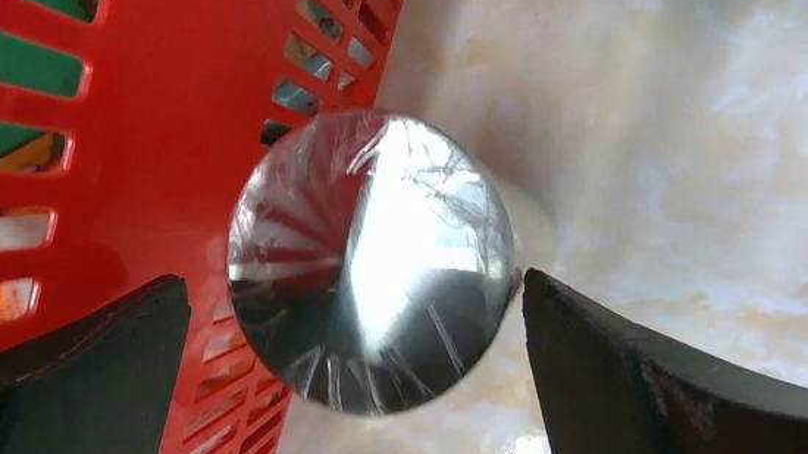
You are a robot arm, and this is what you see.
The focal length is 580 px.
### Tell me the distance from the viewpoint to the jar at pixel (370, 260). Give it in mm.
It's 123 mm away.

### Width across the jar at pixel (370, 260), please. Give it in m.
Approximately 0.066 m.

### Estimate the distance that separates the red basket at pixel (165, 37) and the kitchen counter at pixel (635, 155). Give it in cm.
My estimate is 19.8 cm.

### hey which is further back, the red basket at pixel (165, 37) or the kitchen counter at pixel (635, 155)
The more distant is the kitchen counter.

